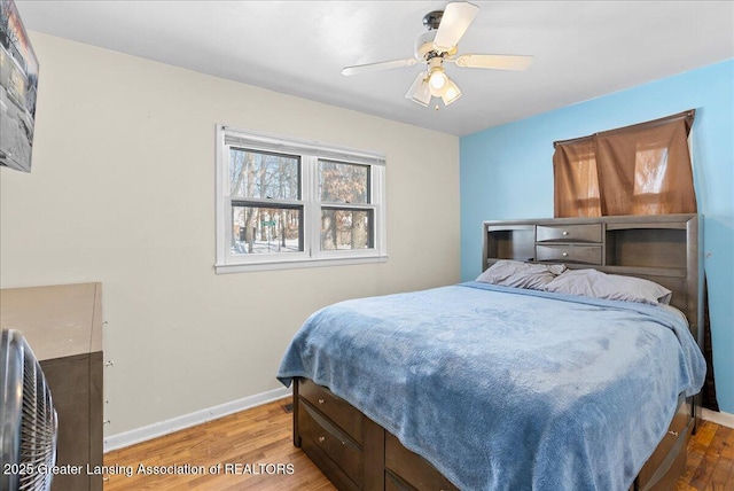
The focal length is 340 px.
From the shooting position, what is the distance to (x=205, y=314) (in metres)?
2.58

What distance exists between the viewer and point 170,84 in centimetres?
243

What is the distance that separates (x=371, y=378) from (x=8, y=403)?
1.26 meters

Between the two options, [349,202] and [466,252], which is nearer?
[349,202]

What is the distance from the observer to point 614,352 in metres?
1.38

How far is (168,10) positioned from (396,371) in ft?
7.31

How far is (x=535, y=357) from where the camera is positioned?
129 cm

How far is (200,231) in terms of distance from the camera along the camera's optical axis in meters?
2.56

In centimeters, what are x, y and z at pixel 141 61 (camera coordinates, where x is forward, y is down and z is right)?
(233, -126, -155)

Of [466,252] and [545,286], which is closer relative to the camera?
[545,286]

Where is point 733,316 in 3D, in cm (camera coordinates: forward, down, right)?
(239, 50, 258)

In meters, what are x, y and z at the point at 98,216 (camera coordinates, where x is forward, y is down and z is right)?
(2.19, -0.19, -1.74)

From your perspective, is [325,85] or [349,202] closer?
[325,85]

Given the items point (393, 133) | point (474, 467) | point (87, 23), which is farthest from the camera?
point (393, 133)

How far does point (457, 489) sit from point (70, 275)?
95.6 inches

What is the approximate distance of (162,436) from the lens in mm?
2354

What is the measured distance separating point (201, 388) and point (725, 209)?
158 inches

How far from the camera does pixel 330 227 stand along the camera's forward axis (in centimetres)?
335

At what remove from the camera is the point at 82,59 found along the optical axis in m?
2.14

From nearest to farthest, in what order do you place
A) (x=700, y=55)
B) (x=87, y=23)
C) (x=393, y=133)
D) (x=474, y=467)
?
1. (x=474, y=467)
2. (x=87, y=23)
3. (x=700, y=55)
4. (x=393, y=133)

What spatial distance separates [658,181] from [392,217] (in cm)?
225

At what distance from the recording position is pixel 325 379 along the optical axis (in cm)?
186

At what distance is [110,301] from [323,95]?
88.9 inches
